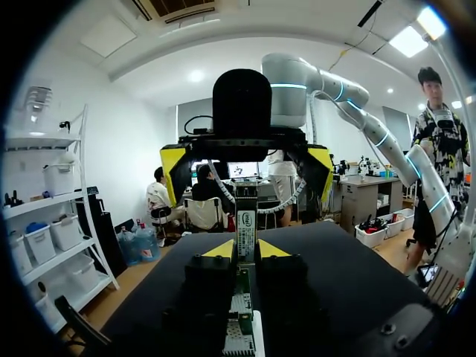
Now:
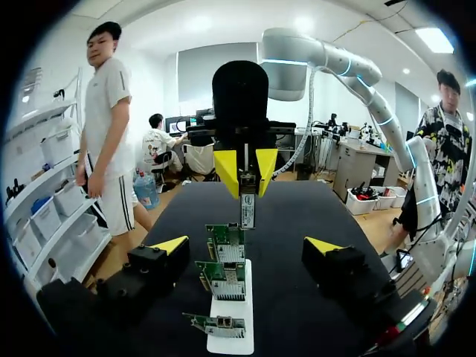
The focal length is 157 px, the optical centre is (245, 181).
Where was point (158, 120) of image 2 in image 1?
[161, 174]
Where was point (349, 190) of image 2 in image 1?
[357, 226]
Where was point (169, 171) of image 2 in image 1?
[170, 226]
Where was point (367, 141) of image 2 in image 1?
[367, 174]
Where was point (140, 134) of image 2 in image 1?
[141, 186]
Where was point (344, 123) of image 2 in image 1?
[342, 161]
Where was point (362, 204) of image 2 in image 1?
[372, 236]
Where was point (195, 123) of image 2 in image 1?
[196, 178]
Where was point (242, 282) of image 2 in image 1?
[250, 337]
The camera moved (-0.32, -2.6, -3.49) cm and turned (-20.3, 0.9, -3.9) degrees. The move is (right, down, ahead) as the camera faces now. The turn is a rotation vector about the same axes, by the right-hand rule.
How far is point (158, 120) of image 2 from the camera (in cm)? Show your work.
Match in image 1: (161, 174)
Lens distortion: too large to triangulate
Depth ≈ 194.2 cm
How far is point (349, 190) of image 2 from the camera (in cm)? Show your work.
Match in image 1: (357, 226)
Lens distortion: too large to triangulate
Depth ≈ 165.9 cm
